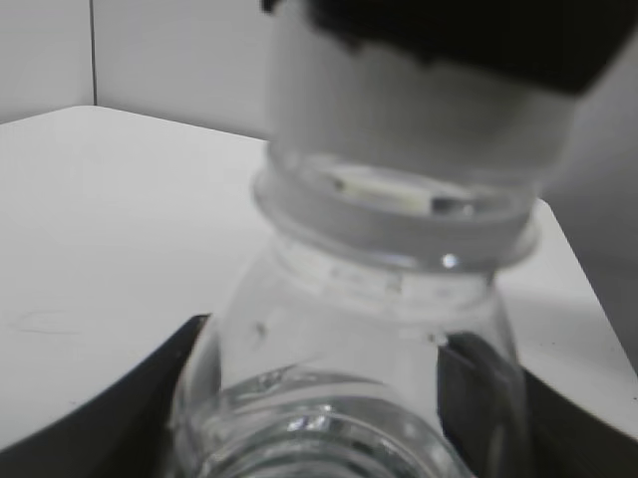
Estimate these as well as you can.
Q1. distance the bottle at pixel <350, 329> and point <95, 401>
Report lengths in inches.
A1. 8.8

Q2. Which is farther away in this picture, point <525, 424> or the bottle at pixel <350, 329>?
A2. bottle at pixel <350, 329>

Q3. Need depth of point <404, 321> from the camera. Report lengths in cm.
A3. 31.5

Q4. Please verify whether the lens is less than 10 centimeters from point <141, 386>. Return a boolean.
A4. True

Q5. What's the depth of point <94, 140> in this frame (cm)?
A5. 50.9

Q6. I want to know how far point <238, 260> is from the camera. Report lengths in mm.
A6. 342

